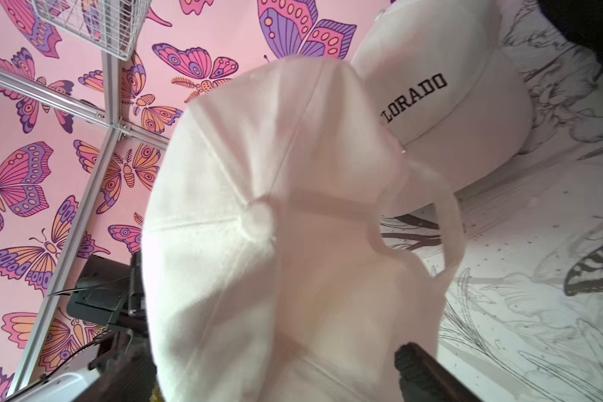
Prompt: The crown @ (269, 227) is the target. How far do I shift sideways and vertically to align? A rough figure will do.
Response: Left by 0.00 meters, then up by 0.04 meters.

